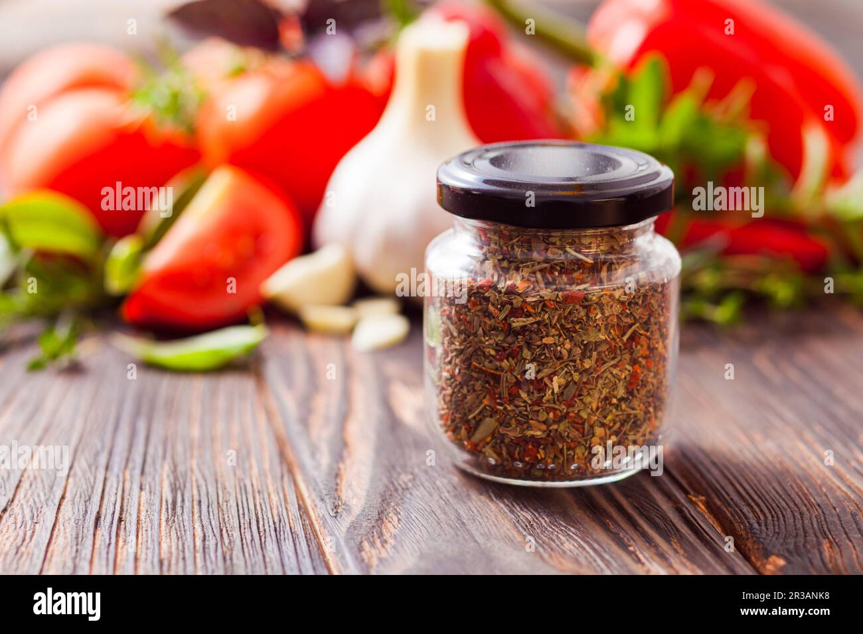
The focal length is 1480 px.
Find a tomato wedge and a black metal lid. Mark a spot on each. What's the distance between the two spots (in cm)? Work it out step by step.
Tomato wedge: at (216, 255), depth ≈ 43.5 cm
Black metal lid: at (555, 186), depth ≈ 31.8 cm
Difference across the image ≈ 9.0 cm
Depth difference = 43.5 - 31.8 = 11.7 cm
Distance = √(difference across the image² + depth difference²) = √(9.0² + 11.7²) = 14.8 cm
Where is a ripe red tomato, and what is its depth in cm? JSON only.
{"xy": [287, 126], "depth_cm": 47.2}
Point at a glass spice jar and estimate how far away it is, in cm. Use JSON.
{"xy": [551, 312], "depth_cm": 32.4}
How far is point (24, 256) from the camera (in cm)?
43.8
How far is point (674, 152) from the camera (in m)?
0.445
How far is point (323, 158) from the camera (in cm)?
47.7
